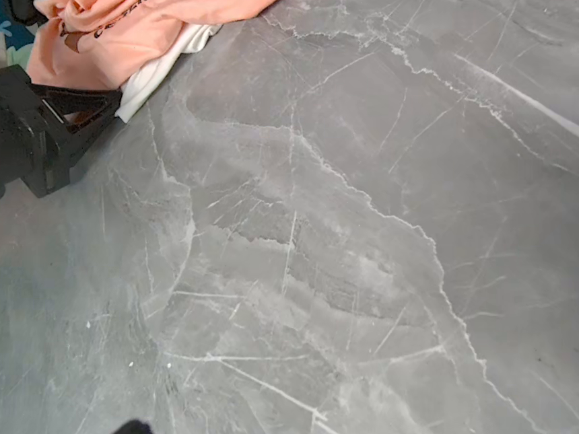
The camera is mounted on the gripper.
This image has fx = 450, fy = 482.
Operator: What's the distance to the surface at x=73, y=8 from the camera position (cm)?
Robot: 45.2 cm
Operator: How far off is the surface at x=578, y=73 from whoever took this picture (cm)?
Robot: 21.0 cm
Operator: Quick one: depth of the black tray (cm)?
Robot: Can't see any black tray
